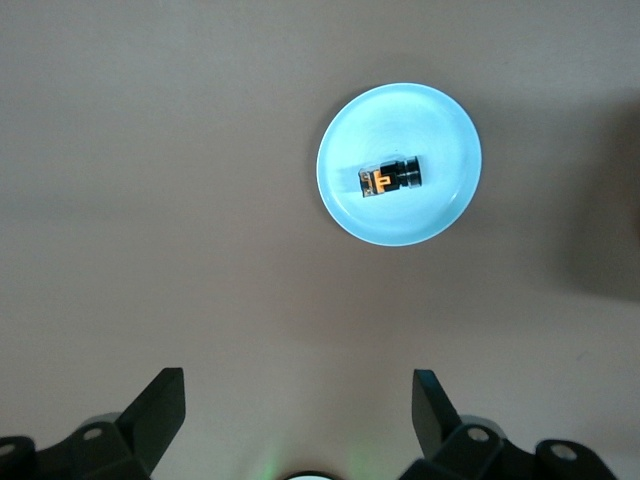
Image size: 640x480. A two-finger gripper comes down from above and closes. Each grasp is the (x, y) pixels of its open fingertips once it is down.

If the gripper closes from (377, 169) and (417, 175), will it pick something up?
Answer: No

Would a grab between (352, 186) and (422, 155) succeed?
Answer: Yes

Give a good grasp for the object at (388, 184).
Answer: [[383, 152], [391, 194]]

